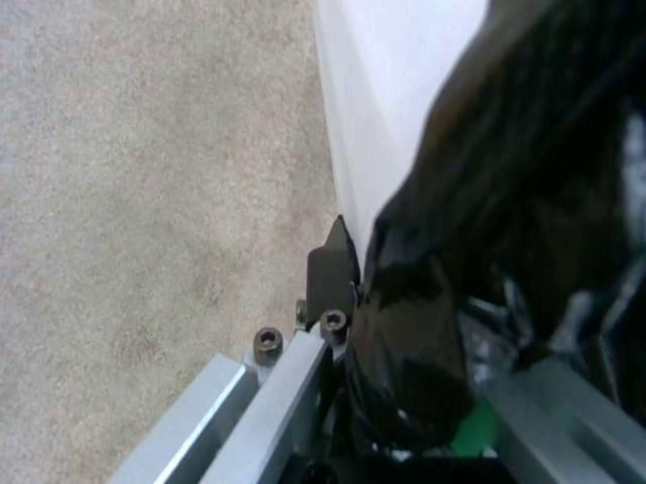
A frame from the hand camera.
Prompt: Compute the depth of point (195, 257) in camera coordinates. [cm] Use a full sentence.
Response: Point (195, 257) appears at a camera distance of 35.8 centimeters.

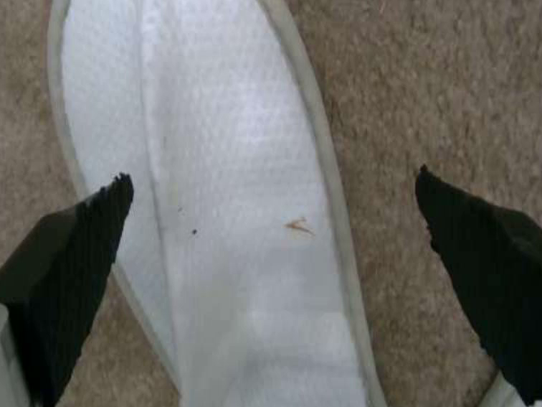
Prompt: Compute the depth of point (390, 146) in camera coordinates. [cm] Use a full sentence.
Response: Point (390, 146) appears at a camera distance of 14.6 centimeters.

